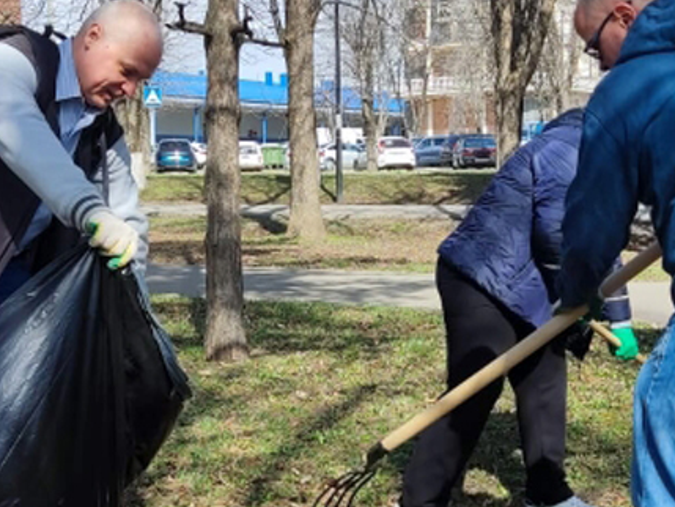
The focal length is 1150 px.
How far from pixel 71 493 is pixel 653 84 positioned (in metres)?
1.52

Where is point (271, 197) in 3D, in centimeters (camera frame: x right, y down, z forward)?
(-126, -107, 2222)

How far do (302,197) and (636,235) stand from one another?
172 inches

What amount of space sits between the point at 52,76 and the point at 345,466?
2250mm

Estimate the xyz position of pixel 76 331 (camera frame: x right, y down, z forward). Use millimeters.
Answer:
(-591, 177, 2623)

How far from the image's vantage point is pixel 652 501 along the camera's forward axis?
2.43 meters

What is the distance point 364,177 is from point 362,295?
15985mm

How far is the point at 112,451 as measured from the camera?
266 cm

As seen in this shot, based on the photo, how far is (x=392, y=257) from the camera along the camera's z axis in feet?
42.5

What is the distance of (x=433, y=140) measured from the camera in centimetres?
4131

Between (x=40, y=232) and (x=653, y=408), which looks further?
(x=40, y=232)

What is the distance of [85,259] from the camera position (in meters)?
2.69

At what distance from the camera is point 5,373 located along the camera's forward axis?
254cm

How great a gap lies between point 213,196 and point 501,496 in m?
2.74

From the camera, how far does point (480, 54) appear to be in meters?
43.4

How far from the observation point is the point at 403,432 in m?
3.08

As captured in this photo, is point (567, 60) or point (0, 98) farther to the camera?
point (567, 60)

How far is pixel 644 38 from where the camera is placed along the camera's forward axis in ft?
7.87

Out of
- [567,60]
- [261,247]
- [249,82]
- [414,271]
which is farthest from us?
[249,82]

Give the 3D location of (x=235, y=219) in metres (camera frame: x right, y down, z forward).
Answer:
(-0.56, -0.18, 6.35)

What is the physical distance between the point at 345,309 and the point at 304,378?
2.44 metres

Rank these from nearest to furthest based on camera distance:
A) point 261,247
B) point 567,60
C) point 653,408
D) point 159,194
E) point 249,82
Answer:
point 653,408, point 261,247, point 159,194, point 567,60, point 249,82

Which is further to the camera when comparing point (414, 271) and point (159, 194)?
point (159, 194)
